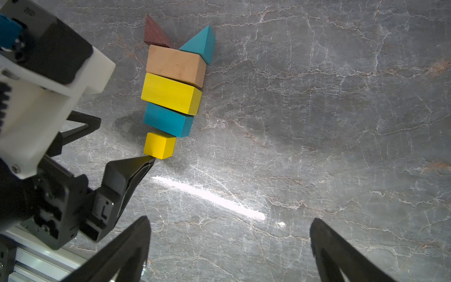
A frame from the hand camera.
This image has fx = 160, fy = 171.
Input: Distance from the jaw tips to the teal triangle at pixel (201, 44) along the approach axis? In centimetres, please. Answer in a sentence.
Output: The along-axis distance from the fingertips to the teal triangle at pixel (201, 44) works out to 13 cm.
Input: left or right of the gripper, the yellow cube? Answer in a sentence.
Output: To reach the yellow cube, the hand has to go left.
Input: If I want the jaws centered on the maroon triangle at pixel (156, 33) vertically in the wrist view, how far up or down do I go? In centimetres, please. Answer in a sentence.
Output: The up/down offset of the maroon triangle at pixel (156, 33) from the tool axis, in the gripper's own frame, is 11 cm up.
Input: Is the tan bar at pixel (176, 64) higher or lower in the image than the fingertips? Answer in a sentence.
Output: The tan bar at pixel (176, 64) is higher in the image.
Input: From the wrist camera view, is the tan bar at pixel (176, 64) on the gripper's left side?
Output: Yes.
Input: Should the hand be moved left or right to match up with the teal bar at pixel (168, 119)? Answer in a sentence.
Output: The side of the gripper that the teal bar at pixel (168, 119) is on is the left.
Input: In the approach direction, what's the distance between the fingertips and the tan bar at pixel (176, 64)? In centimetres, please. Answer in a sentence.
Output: The remaining forward travel before the fingers are even with the tan bar at pixel (176, 64) is 13 cm.
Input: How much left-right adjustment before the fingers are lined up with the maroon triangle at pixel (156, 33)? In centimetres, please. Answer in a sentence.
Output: Seen from the wrist camera, the maroon triangle at pixel (156, 33) is offset from the fingertips by 8 cm left.
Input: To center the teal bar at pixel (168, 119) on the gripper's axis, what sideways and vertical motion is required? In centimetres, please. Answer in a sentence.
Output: Aligning the claw with the teal bar at pixel (168, 119) in the gripper's own frame takes 7 cm left and 2 cm up.
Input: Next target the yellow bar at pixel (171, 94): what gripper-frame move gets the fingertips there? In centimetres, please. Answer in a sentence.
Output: From the current fingertip position, the yellow bar at pixel (171, 94) is reached by moving 7 cm left, 5 cm up and 12 cm forward.
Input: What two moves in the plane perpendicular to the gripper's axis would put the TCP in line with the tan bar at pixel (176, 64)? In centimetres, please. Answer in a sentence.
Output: The sideways and vertical offset from the gripper's axis to the tan bar at pixel (176, 64) is 6 cm left and 8 cm up.
